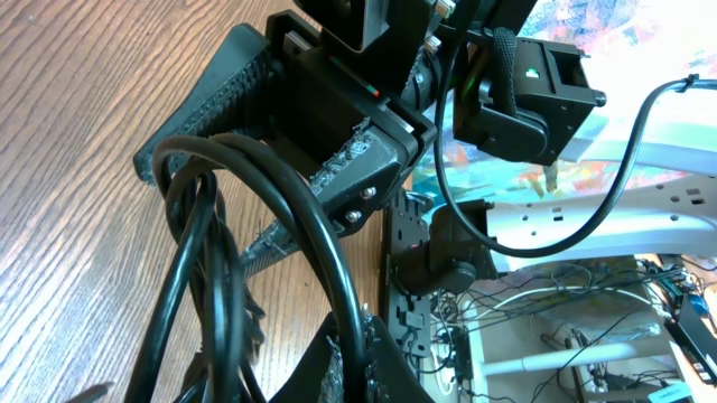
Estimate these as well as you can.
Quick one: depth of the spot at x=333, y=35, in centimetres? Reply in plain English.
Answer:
Measured from the camera, the spot at x=333, y=35 is 15.4 cm away.
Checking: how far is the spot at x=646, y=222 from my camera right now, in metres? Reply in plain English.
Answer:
The distance between the lens and the spot at x=646, y=222 is 0.326 m.
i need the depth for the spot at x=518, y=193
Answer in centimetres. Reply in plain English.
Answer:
Looking through the camera, the spot at x=518, y=193 is about 119.8 cm away.
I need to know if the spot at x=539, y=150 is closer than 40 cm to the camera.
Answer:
yep
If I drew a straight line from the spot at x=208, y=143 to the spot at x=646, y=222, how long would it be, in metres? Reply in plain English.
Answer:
The spot at x=208, y=143 and the spot at x=646, y=222 sit about 0.381 m from each other.
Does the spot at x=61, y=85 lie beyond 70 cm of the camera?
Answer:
nope
